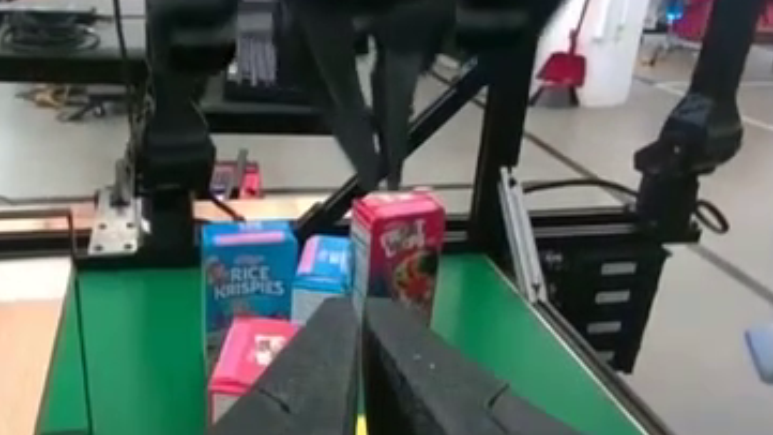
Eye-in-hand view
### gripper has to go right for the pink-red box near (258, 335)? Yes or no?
no

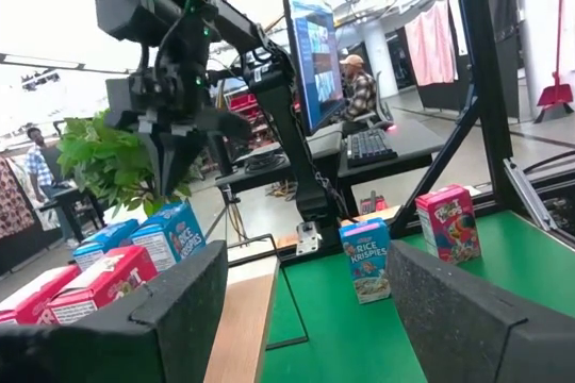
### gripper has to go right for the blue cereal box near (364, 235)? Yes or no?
yes

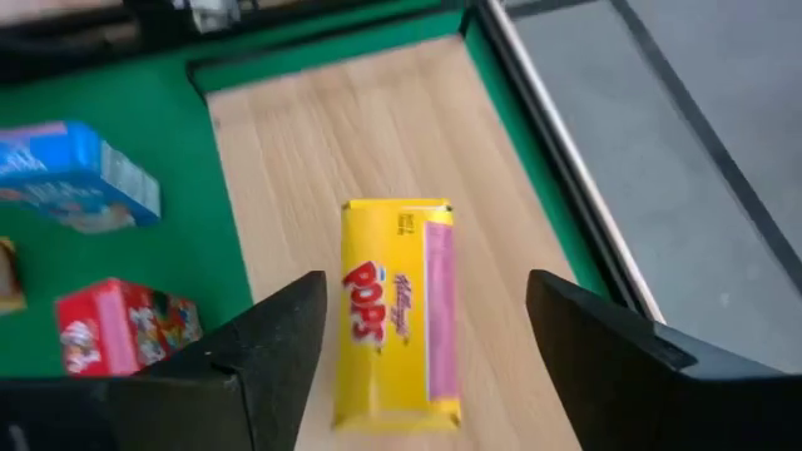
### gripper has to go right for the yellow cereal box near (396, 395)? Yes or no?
no

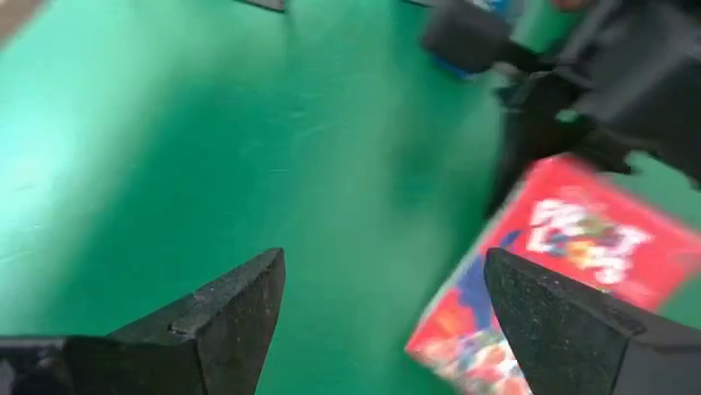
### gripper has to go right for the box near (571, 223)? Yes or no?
yes

